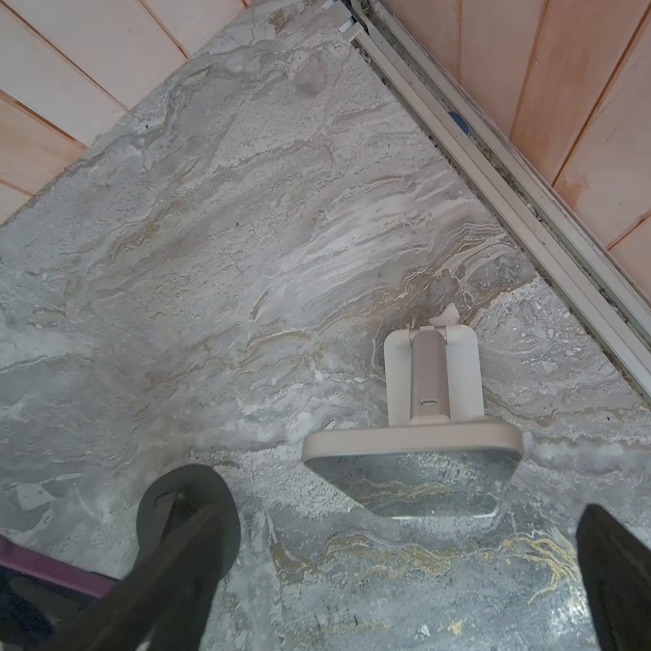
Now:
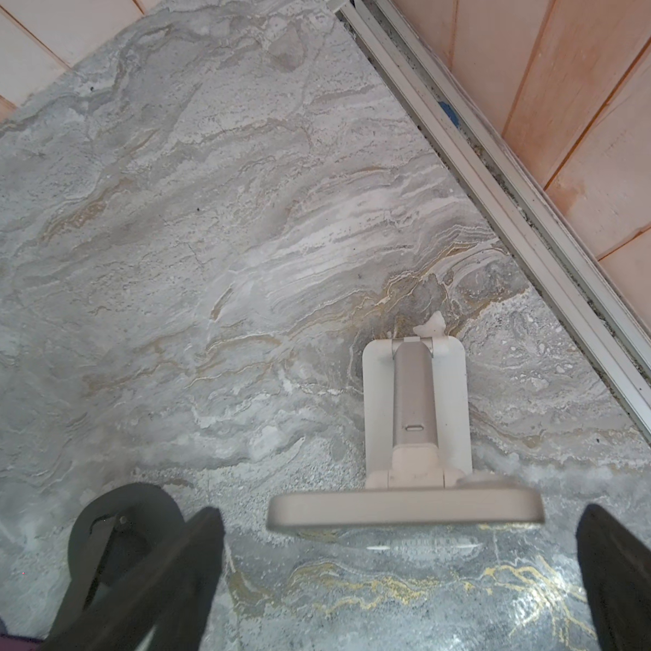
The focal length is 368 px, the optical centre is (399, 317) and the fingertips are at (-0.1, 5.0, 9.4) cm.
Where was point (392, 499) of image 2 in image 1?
[400, 433]
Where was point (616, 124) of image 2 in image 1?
[609, 120]
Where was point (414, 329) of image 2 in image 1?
[430, 320]
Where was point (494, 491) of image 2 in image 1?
[486, 424]
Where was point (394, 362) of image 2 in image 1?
[411, 349]
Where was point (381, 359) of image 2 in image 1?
[399, 347]
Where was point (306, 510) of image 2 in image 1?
[330, 444]
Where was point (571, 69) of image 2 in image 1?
[564, 74]
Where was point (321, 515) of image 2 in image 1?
[343, 448]
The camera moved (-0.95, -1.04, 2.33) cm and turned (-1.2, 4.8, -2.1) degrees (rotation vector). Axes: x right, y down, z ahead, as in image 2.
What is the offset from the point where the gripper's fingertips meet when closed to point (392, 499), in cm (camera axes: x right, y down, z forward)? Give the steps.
Match in image 1: (400, 433)
Lens distortion: small
Corrected for the turn = (400, 433) rotated by (1.2, -4.8, 2.1) degrees = (365, 424)
Shift in y = 424 - 499 = -75 px
Pixels from centre = 424 - 317 = 107 px
Depth = (focal length × move down - pixels from centre × move ahead) / shift = (368 × (-1.04) - 107 × 2.33) / (-75) = (-382.72 - 249.31) / (-75) = -632.03 / (-75) = 8.4 cm
Right of the camera ≈ -0.1 cm
Down from the camera ≈ 3.9 cm
Offset = (right, down, depth) - fingertips = (-0.1, 3.9, 8.4) - (-0.1, 5.0, 9.4) = (0.0, -1.1, -1.0) cm
If I closed now, would that point be between the fingertips? maybe
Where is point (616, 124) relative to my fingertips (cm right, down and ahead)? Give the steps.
Match in image 1: (609, 120)
Lens distortion: small
Corrected for the turn = (609, 120) rotated by (1.2, -4.8, 2.1) degrees = (579, 126)
Shift in x = 579 - 616 = -37 px
Pixels from centre = 579 - 399 = 180 px
Depth = (focal length × move right - pixels from centre × move ahead) / shift = (368 × (-0.95) - 180 × 2.33) / (-37) = (-349.6 - 419.4) / (-37) = -769 / (-37) = 20.8 cm
Right of the camera ≈ 12.4 cm
Down from the camera ≈ -10.3 cm
Offset = (right, down, depth) - fingertips = (12.4, -10.3, 20.8) - (-0.1, 5.0, 9.4) = (12.5, -15.3, 11.4) cm
If I closed now, would that point be between the fingertips? no
